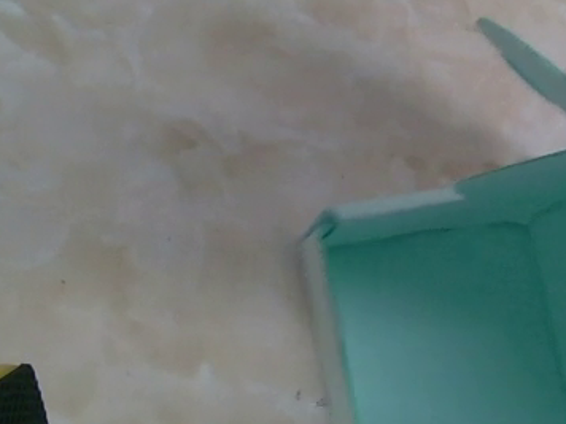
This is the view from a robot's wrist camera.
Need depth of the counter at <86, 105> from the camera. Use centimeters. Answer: 23.5 cm
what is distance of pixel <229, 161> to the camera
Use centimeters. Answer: 24.2 cm
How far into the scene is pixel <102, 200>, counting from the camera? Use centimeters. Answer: 22.9 cm
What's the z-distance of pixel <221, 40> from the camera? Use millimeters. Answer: 253 mm
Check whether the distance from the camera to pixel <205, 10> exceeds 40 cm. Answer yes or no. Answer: No
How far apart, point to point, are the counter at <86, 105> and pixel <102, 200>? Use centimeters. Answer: 3.7 cm
